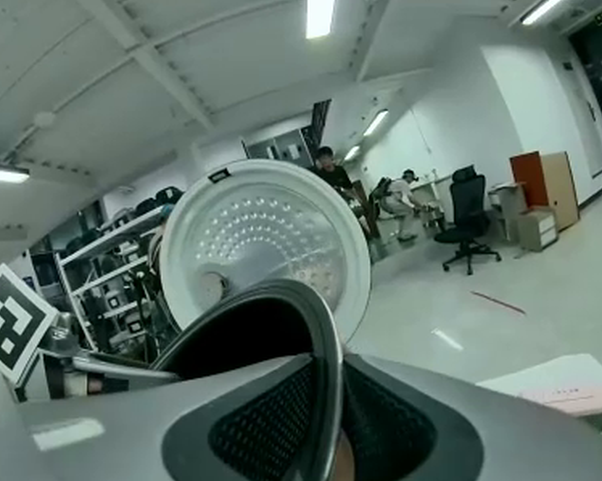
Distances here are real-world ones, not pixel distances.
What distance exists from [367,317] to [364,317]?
0.037m

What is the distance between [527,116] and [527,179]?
78.8 cm

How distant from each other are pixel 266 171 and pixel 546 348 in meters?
1.684

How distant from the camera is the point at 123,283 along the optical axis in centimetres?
278.8

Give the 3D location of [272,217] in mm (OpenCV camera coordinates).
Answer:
(-34, -27, 291)

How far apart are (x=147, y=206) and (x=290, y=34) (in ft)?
7.952

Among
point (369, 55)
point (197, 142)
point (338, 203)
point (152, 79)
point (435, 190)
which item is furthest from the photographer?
point (435, 190)

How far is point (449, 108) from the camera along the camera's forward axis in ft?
9.362

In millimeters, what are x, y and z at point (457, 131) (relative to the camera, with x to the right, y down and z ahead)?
(2235, -1603, 2906)

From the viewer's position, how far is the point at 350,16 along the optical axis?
1833 mm

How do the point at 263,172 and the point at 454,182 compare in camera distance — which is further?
the point at 454,182

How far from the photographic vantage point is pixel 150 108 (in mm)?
2268

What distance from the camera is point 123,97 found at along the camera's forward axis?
1.890 meters

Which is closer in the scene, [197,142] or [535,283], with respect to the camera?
[535,283]

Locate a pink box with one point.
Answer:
[572,396]

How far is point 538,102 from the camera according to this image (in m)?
1.927

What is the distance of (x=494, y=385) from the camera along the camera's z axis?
1.001ft

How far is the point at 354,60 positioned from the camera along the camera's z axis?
258.1 cm
